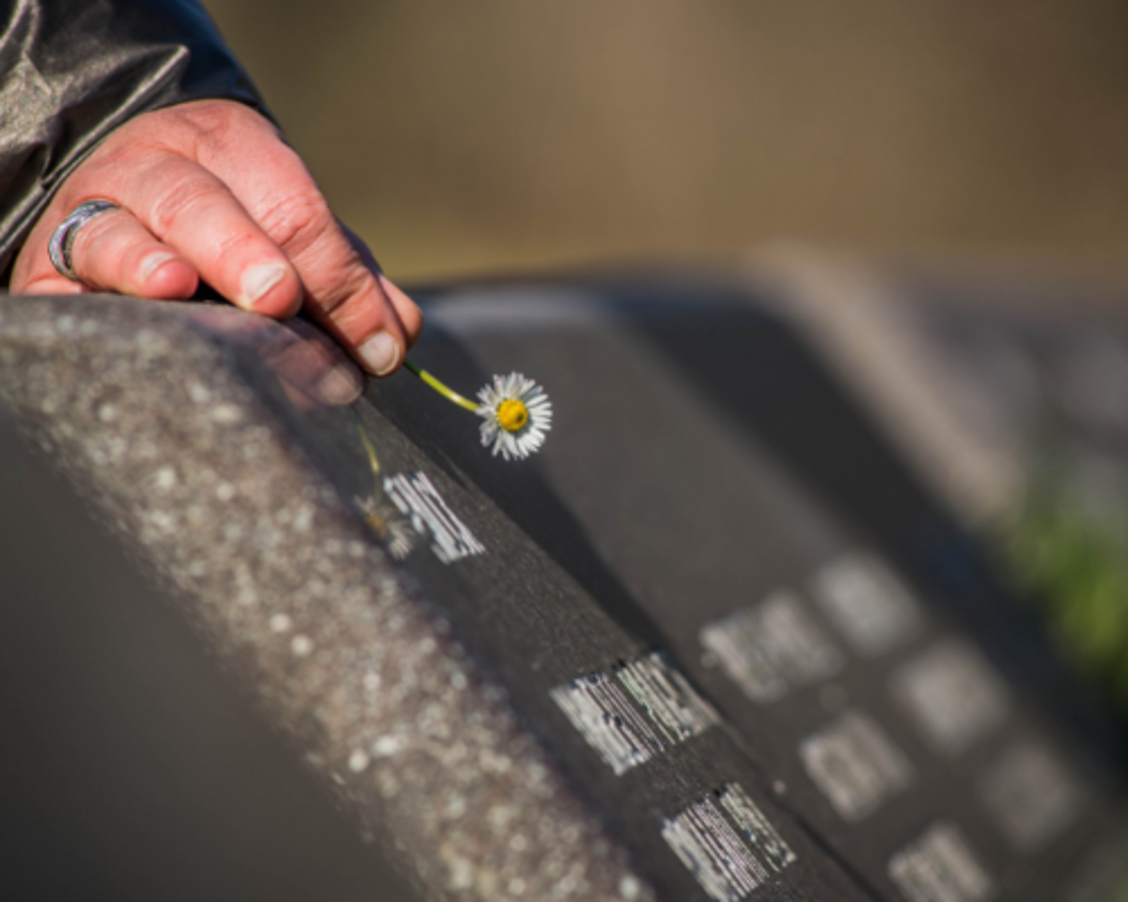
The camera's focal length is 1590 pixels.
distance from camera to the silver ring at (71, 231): 39.0 centimetres.
